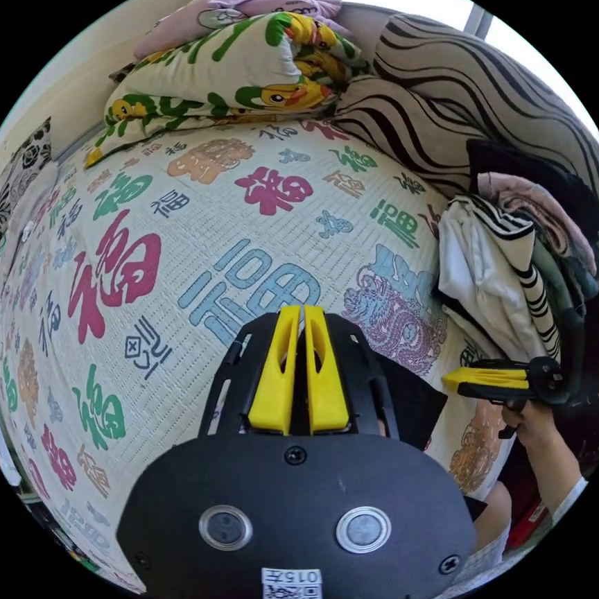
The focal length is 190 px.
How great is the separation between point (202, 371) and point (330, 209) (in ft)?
1.139

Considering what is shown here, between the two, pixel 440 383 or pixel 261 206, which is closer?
pixel 440 383

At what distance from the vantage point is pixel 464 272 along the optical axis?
239mm

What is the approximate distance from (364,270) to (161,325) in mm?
320

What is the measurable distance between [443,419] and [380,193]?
47.9 centimetres

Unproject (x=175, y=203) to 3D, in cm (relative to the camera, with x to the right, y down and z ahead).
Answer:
(-24.7, -19.2, 31.5)

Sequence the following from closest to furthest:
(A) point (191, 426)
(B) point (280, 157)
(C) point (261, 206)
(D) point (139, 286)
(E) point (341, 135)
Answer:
1. (A) point (191, 426)
2. (D) point (139, 286)
3. (C) point (261, 206)
4. (B) point (280, 157)
5. (E) point (341, 135)

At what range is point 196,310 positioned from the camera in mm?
248

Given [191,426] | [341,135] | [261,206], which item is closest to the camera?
[191,426]

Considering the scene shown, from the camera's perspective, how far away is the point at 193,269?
0.269 meters

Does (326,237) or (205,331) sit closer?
(205,331)

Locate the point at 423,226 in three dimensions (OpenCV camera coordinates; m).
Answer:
(0.288, -0.171, 0.382)

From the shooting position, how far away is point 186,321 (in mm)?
241

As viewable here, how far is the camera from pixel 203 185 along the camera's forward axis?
1.117 ft

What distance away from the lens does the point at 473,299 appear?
223 mm

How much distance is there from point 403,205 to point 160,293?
1.738 ft

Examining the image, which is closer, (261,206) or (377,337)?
(377,337)

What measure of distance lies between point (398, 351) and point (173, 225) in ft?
1.419

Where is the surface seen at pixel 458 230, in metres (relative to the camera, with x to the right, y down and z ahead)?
(0.313, -0.137, 0.293)

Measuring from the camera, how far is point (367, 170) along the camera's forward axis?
1.415ft

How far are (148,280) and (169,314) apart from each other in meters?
0.076

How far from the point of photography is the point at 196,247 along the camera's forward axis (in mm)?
285

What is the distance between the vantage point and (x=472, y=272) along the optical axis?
236mm
